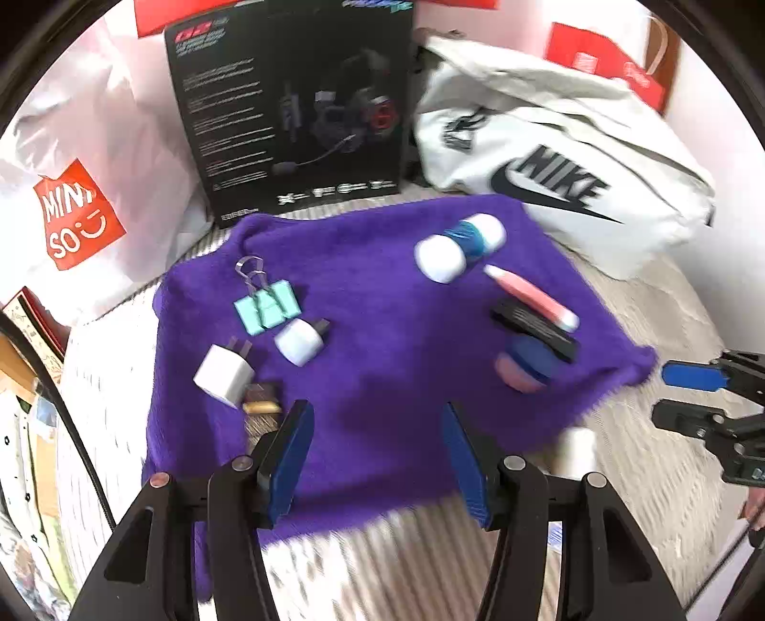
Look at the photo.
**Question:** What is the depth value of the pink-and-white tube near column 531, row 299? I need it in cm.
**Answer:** About 21.5 cm.

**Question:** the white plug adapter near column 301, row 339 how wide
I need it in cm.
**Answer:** About 3.6 cm.

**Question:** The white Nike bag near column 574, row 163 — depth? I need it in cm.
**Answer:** About 19.8 cm.

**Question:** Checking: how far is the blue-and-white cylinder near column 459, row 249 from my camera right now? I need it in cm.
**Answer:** About 21.0 cm.

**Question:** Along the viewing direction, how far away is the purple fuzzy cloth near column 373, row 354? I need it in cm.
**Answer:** About 19.8 cm.

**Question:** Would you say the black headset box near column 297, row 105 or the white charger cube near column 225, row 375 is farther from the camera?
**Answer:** The black headset box.

